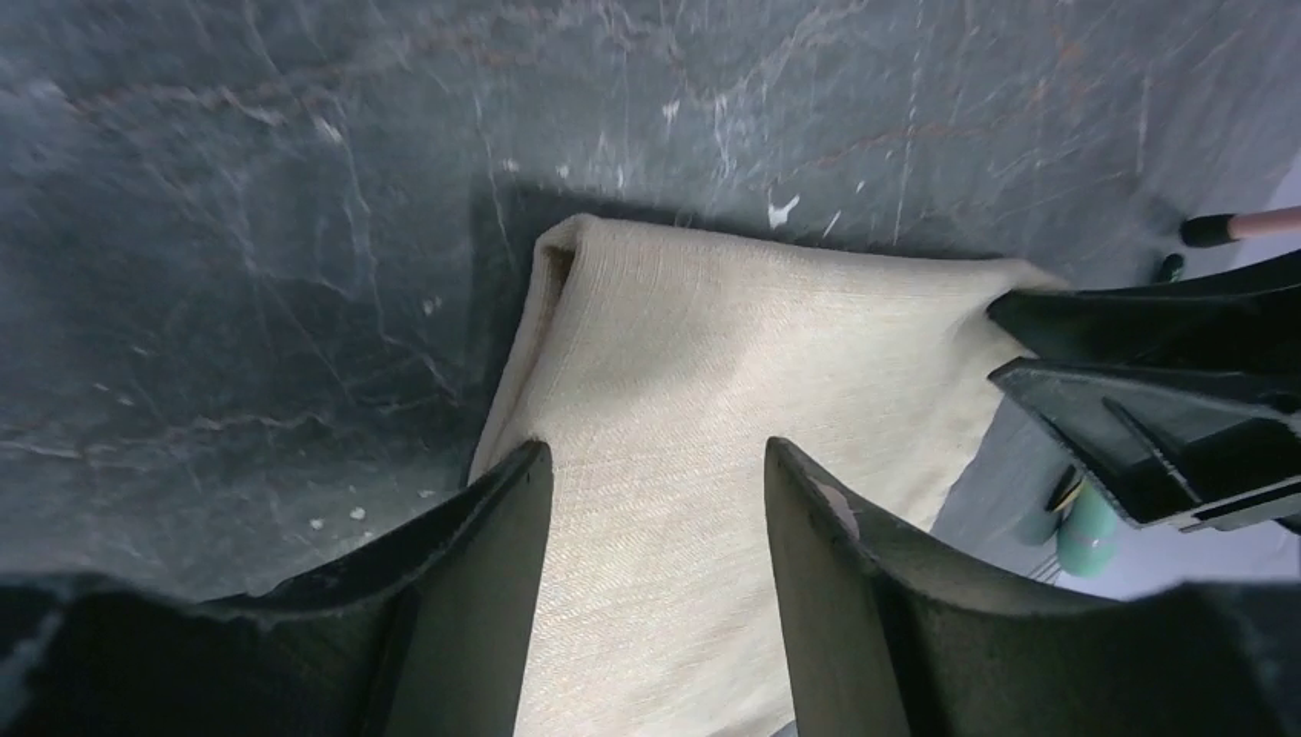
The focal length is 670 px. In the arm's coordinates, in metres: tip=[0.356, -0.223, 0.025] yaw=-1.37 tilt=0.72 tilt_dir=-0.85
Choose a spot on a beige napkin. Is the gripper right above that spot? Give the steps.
Beige napkin: pixel (706, 341)
Where the gripper would land: (617, 424)
Gap right in the image ≈ 0.026 m
Gap up in the image ≈ 0.015 m
Image right, in the arm's axes = (cos(yaw), sin(yaw)) = (cos(-1.37), sin(-1.37)) = (0.199, -0.980)
Image up, in the arm's axes = (-sin(yaw), cos(yaw)) = (0.980, 0.199)
Move = gap right * image right + gap up * image up = 0.026 * (0.199, -0.980) + 0.015 * (0.980, 0.199) = (0.020, -0.022) m
Target = tip + move = (0.356, -0.223) + (0.020, -0.022) = (0.376, -0.245) m
Distance to move = sqrt(0.020^2 + (-0.022)^2) = 0.030 m
Lined up (within 0.02 m)? 0.030 >= 0.02, so no
